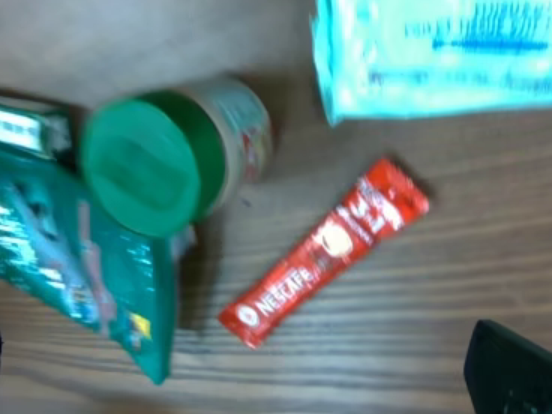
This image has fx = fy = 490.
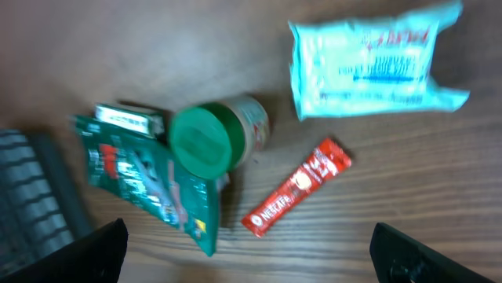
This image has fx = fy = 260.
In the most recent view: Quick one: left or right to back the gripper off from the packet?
left
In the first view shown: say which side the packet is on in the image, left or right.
right
